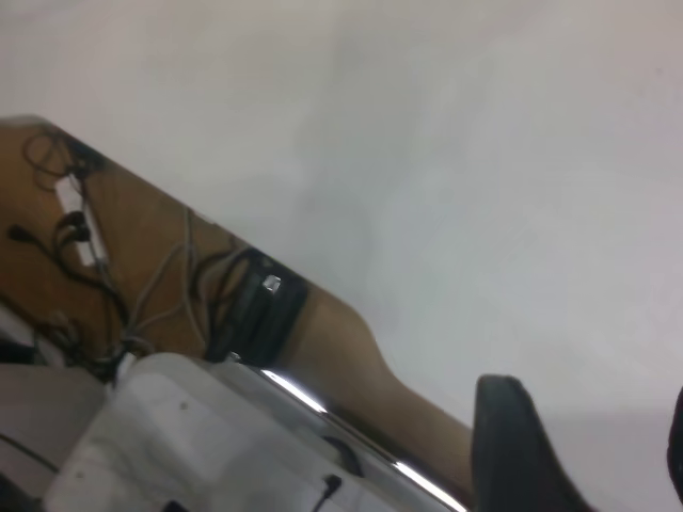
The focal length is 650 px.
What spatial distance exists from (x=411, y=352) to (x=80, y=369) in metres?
1.322

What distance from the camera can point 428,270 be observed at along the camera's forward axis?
41.0cm

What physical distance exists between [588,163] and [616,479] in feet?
0.598

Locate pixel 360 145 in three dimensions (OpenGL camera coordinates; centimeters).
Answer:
(1.6, 7.9, -43.9)

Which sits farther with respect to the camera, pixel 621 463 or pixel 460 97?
pixel 460 97

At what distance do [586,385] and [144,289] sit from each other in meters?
1.348

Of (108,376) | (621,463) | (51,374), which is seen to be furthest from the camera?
(108,376)

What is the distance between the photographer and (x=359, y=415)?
1.355 meters

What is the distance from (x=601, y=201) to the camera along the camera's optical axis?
1.276ft

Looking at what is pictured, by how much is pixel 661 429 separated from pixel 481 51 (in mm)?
253

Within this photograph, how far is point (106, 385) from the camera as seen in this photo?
1546 millimetres

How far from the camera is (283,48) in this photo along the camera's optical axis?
470 mm

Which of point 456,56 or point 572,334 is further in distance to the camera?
point 456,56

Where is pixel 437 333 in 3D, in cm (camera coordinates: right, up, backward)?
(6.3, -4.5, -40.1)

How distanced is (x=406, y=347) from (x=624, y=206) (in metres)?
0.154

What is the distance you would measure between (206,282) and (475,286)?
3.922 feet

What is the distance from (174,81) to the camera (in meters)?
0.492

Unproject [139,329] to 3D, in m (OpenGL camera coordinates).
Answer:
(-0.471, -0.162, -1.564)

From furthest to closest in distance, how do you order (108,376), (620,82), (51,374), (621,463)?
(108,376) > (51,374) > (620,82) > (621,463)

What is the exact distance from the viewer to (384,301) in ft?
1.360

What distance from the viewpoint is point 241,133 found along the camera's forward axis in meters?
0.467

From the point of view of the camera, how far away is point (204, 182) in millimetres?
469

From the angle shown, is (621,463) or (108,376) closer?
(621,463)
